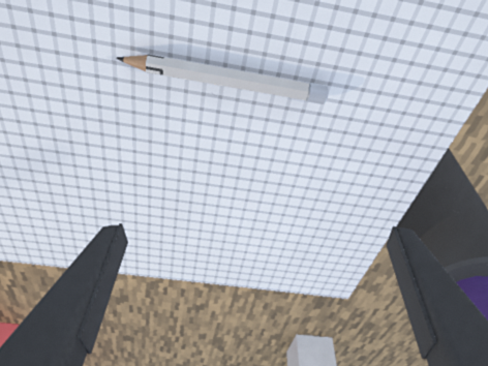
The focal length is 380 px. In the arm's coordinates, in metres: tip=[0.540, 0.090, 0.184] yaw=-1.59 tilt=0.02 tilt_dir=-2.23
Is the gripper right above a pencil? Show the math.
Pencil: at (229, 78)
Where the gripper would land: (255, 65)
Error right in the picture ≈ -0.014 m
Error up in the picture ≈ -0.003 m
Picture right, in the arm's axes = (cos(yaw), sin(yaw)) = (cos(-1.59), sin(-1.59)) = (-0.019, -1.000)
Picture up, in the arm's axes = (-sin(yaw), cos(yaw)) = (1.000, -0.019)
Move = error right · picture right + error up · picture up = -0.014 · (-0.019, -1.000) + (-0.003) · (1.000, -0.019) = (-0.003, 0.014) m
Target = tip + move = (0.540, 0.090) + (-0.003, 0.014) = (0.537, 0.104) m
Length of the move = √((-0.003)² + 0.014²) = 0.014 m
Lined up (within 0.02 m)? 0.014 < 0.02, so yes
